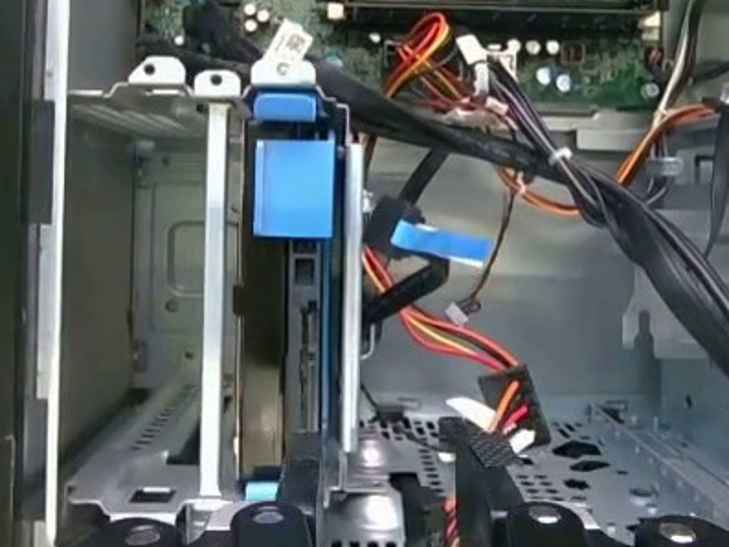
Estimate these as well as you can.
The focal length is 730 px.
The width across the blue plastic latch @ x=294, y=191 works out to two centimetres.
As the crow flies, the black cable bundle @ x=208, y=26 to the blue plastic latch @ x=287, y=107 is eleven centimetres.
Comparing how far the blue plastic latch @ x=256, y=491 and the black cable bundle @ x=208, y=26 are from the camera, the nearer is the blue plastic latch.
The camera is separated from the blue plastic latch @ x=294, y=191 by twenty centimetres.
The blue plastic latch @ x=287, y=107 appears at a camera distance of nineteen centimetres.
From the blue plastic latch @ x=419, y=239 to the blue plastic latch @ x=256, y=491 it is eight centimetres.
